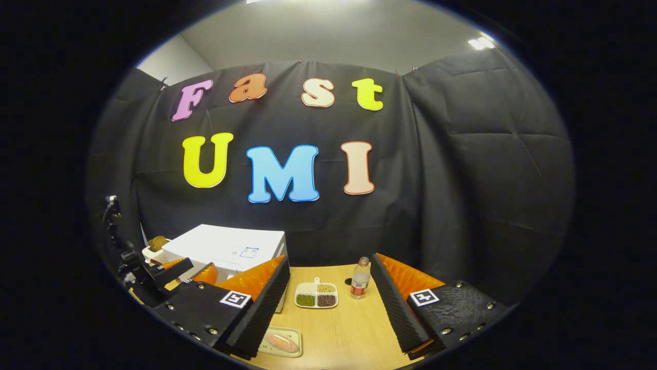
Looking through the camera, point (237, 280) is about 0.087 m away.
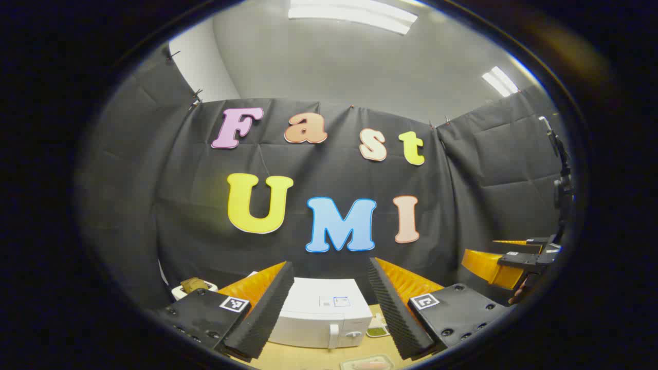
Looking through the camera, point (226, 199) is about 0.712 m away.
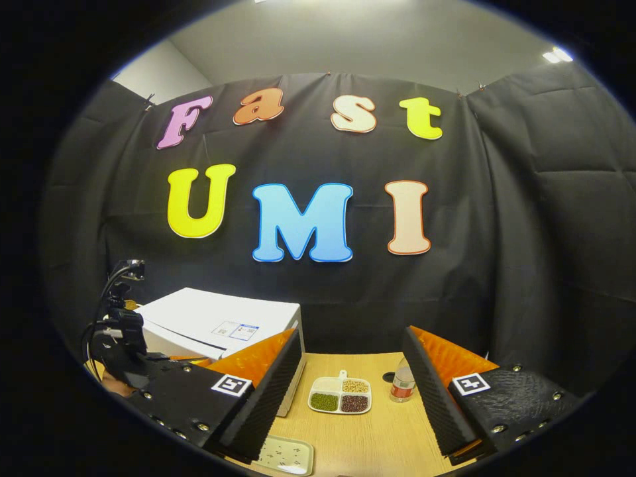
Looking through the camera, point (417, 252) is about 0.678 m away.
